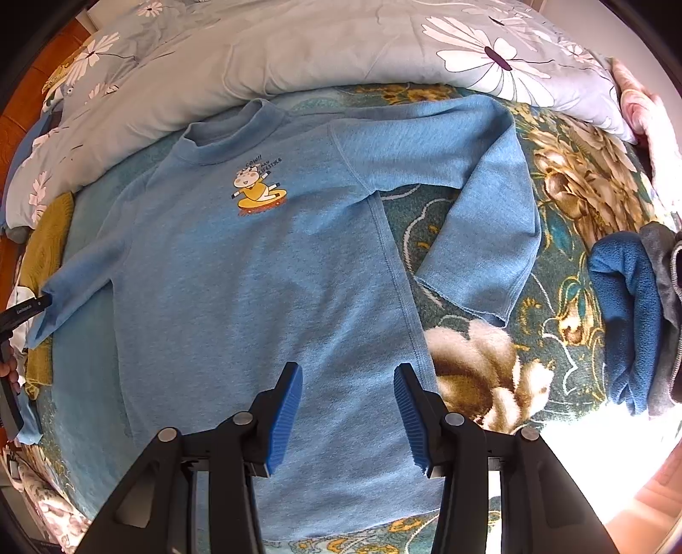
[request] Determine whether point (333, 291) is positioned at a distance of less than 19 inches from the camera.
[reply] Yes
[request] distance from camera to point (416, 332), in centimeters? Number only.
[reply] 19.6
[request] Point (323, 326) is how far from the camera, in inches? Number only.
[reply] 7.8
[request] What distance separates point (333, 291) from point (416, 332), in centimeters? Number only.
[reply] 7.2
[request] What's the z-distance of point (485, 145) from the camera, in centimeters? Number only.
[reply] 21.9
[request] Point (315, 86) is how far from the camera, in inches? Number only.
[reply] 10.3
